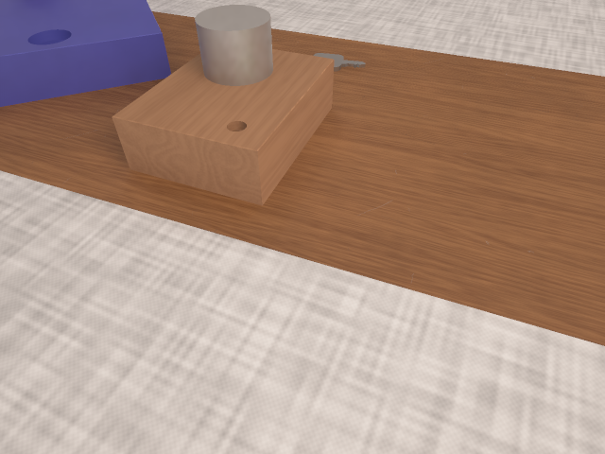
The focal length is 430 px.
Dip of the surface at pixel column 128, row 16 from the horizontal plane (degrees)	0 degrees
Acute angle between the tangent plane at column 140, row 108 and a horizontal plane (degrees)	0 degrees
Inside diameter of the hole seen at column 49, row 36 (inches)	1.2 inches
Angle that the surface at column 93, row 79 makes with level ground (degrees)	90 degrees
